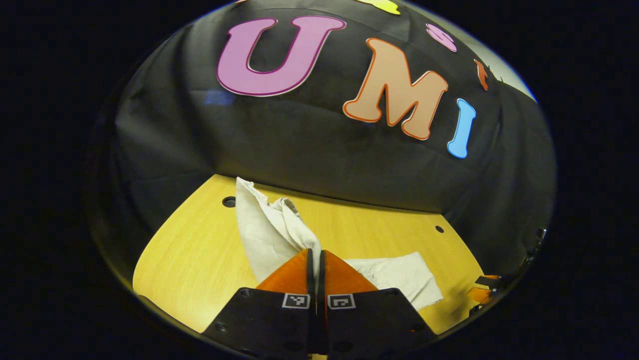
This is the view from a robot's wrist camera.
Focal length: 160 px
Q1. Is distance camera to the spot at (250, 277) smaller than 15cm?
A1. No.

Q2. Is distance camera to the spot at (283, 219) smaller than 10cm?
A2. No.

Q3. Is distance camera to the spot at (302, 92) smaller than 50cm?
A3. Yes.

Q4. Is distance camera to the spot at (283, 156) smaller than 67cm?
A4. Yes.

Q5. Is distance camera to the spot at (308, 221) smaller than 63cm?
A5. Yes.

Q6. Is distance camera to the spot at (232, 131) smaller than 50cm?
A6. Yes.

